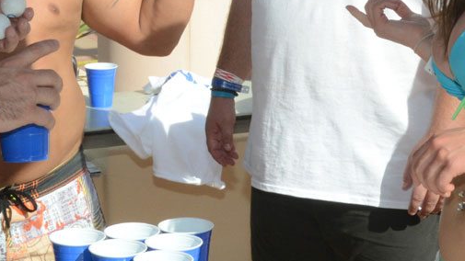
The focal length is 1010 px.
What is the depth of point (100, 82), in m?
3.793
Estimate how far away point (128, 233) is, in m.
2.270
